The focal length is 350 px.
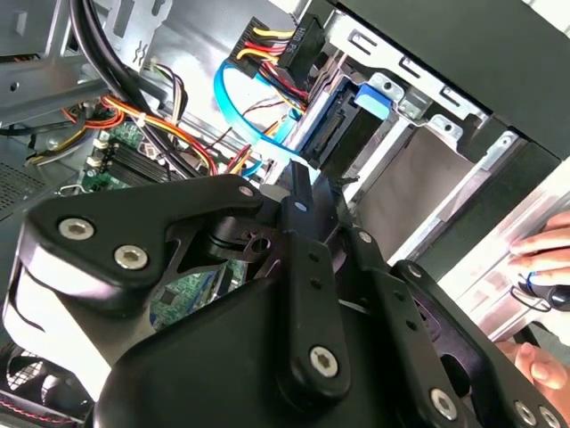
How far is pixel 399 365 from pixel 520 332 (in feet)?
1.55

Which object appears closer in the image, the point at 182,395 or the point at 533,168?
the point at 182,395

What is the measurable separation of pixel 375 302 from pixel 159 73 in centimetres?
26.2

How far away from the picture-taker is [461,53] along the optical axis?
14.0cm

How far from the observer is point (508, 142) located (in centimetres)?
15.9

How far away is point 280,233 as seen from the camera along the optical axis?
0.10 metres

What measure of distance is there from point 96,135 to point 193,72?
0.11 metres

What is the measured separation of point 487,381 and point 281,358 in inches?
2.24

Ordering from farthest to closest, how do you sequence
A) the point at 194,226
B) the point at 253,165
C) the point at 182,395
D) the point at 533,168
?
the point at 253,165
the point at 533,168
the point at 194,226
the point at 182,395

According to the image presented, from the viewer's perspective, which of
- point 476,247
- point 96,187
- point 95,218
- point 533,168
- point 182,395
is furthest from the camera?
point 96,187

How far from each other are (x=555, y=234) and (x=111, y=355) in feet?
1.31

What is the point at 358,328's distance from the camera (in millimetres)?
86

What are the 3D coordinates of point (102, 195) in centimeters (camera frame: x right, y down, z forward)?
(-4.1, -0.4, 8.0)

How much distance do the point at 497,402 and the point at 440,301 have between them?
0.03 meters

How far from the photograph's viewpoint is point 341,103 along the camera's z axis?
174 millimetres

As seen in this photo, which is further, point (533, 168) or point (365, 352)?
point (533, 168)

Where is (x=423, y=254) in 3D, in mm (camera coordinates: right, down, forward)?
(73, 22, 183)

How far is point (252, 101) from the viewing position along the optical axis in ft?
1.06

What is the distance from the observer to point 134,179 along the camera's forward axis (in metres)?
0.34

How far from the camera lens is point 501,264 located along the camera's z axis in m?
0.38

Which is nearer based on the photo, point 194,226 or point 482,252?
point 194,226

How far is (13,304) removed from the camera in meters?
0.08

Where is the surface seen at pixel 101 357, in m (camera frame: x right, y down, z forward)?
(-0.032, 0.026, 0.061)
